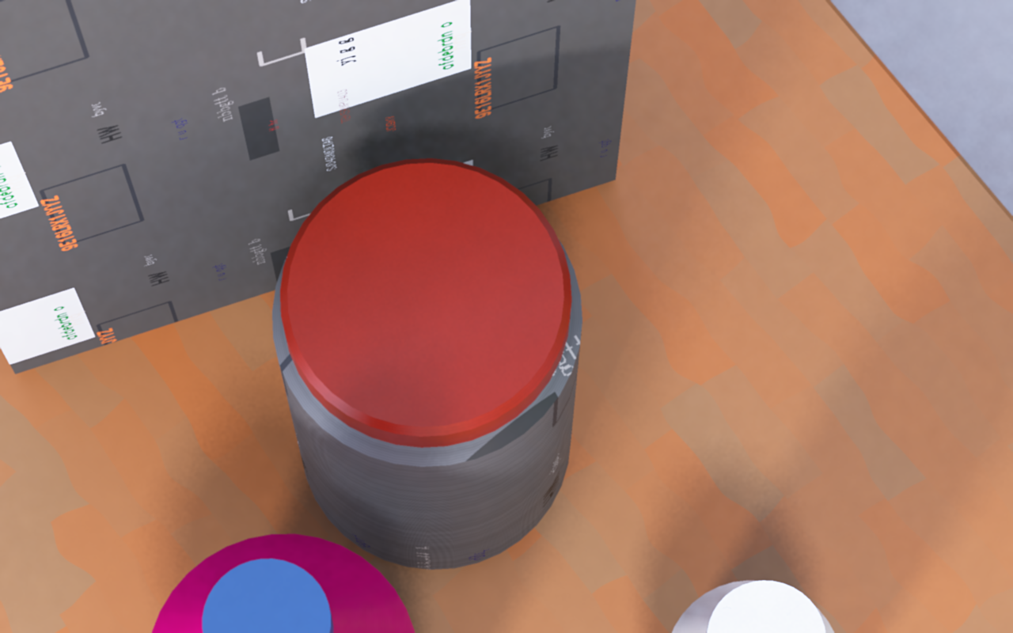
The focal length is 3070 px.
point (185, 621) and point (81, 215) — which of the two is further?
point (81, 215)

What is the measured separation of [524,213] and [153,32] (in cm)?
11.4

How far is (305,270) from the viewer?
30.78 inches

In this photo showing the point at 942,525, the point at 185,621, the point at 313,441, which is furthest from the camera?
the point at 942,525

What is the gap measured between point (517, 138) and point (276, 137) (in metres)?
0.092

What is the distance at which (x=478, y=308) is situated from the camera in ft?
2.555

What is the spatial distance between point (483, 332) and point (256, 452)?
165 millimetres

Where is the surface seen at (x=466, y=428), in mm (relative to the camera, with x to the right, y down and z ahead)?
(-10, 28, 771)

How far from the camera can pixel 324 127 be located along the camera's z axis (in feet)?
2.697

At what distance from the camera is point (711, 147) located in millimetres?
951

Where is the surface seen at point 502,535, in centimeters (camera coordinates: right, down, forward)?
(-0.1, 6.3, 88.5)

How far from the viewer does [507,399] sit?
0.772 meters

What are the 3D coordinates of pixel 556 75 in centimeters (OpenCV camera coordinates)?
(1.4, -6.6, 84.4)

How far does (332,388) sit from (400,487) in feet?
0.162

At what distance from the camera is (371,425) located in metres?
0.772

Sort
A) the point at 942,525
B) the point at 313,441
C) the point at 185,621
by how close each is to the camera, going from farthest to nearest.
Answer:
the point at 942,525 > the point at 313,441 > the point at 185,621

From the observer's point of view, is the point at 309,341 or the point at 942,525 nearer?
the point at 309,341

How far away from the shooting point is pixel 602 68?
2.792 feet

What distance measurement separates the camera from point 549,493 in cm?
89.1

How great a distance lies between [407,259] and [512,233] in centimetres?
2.8

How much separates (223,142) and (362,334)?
70 mm

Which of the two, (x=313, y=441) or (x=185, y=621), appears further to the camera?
(x=313, y=441)

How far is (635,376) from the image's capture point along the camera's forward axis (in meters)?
0.929
